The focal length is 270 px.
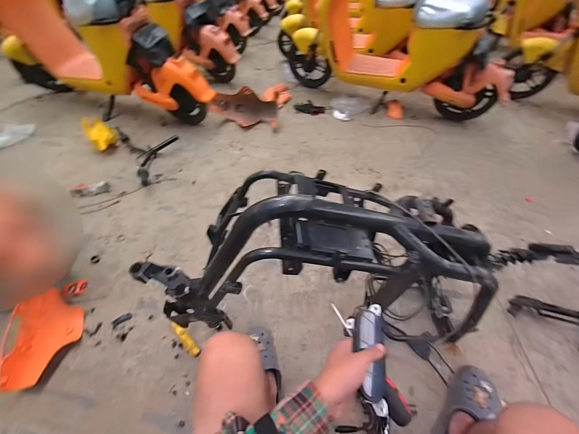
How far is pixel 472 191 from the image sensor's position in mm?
1400

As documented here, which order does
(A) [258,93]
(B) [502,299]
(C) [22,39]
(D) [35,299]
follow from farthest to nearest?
(A) [258,93], (C) [22,39], (B) [502,299], (D) [35,299]

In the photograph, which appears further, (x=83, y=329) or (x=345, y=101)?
(x=345, y=101)

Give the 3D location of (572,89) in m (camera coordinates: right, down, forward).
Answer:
(2.025, -0.917, 1.902)

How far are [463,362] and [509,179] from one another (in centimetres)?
111.8

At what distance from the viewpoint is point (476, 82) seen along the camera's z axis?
1.605m

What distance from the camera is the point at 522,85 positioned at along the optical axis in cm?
208.2

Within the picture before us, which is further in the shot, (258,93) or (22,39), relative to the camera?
(258,93)

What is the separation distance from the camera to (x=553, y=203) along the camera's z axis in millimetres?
1329

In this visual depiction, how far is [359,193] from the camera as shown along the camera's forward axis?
59.4cm

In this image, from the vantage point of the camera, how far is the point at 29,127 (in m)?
1.649

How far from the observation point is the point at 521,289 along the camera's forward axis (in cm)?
101.5

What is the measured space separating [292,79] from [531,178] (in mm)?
1799

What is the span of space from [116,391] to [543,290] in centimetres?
151.2

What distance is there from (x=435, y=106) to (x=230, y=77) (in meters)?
1.591

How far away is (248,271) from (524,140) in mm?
1912

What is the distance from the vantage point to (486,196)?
4.539ft

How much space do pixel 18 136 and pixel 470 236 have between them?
233.6cm

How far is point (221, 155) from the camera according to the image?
1.501m

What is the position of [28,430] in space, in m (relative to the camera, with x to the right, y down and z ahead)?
(-0.645, 0.529, 0.657)

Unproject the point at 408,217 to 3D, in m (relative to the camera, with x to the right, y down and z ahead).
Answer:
(0.248, 0.001, 0.556)

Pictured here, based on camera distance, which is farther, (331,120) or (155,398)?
(331,120)

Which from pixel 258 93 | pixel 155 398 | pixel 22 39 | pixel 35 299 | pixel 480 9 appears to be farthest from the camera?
pixel 258 93
